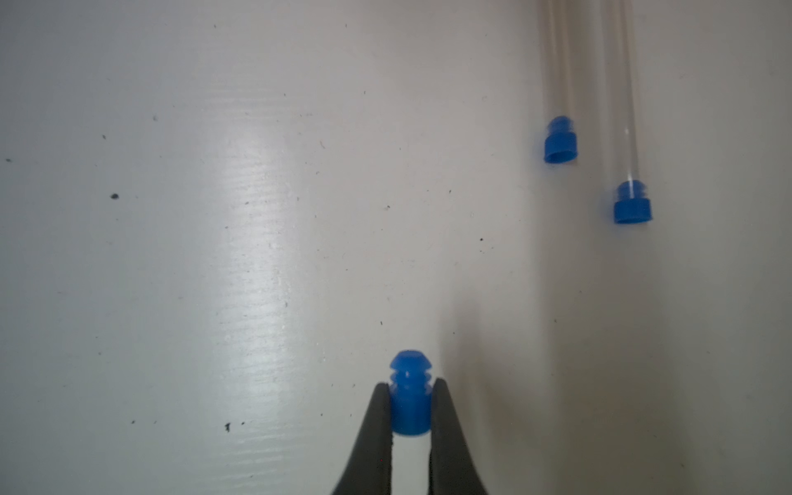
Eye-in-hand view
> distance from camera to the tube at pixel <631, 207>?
15.0 cm.
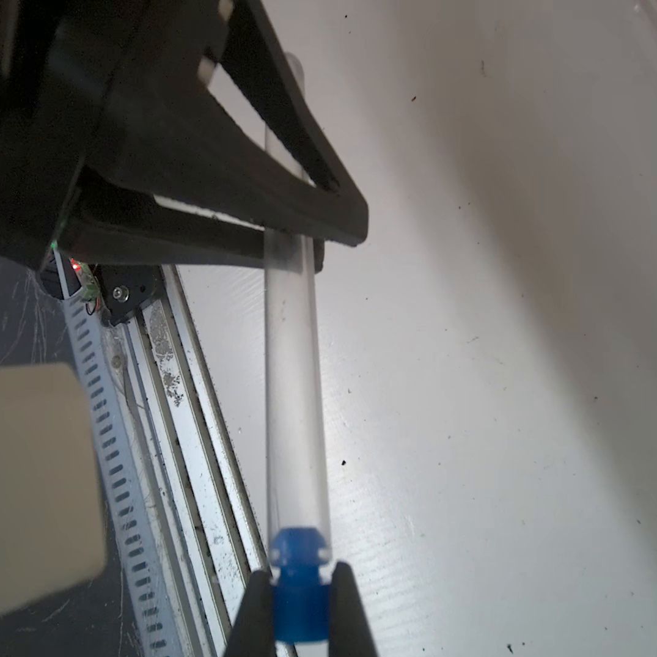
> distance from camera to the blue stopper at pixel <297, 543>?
9.3 cm.
